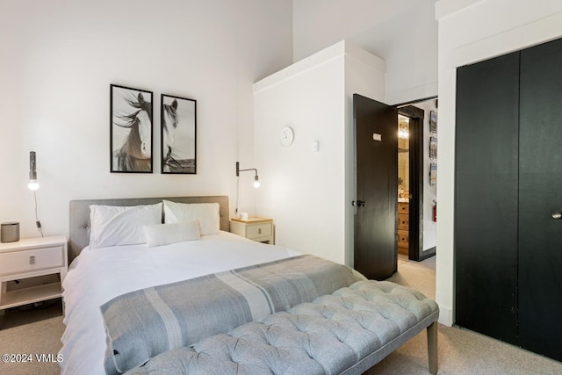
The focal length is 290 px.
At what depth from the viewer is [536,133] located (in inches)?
76.1

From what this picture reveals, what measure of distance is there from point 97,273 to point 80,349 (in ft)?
2.25

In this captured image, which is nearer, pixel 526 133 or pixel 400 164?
pixel 526 133

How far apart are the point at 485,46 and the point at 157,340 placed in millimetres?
2844

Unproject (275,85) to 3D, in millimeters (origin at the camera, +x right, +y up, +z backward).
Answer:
(-77, 1371, -3867)

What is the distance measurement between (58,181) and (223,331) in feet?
8.19

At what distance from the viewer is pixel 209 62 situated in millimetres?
3768

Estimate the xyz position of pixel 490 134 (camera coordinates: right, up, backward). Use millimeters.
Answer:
(1563, 393, -2145)

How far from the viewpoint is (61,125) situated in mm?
2801

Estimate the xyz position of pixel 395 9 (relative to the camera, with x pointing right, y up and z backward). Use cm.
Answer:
(133, 208, -335)

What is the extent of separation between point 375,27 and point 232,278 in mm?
3433

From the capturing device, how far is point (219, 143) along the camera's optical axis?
388 cm

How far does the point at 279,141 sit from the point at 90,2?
8.18 ft

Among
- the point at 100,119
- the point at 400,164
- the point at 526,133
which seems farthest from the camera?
the point at 400,164

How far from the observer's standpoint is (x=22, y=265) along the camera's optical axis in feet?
7.64

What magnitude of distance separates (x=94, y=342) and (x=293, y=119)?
2970mm

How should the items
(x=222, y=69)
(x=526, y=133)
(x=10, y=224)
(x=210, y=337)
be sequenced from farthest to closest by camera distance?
1. (x=222, y=69)
2. (x=10, y=224)
3. (x=526, y=133)
4. (x=210, y=337)

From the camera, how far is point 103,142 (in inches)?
119

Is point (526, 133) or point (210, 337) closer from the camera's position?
point (210, 337)

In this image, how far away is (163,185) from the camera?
343 cm

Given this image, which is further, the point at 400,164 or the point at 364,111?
the point at 400,164

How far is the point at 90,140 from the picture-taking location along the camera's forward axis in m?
2.96

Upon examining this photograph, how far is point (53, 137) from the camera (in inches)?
109
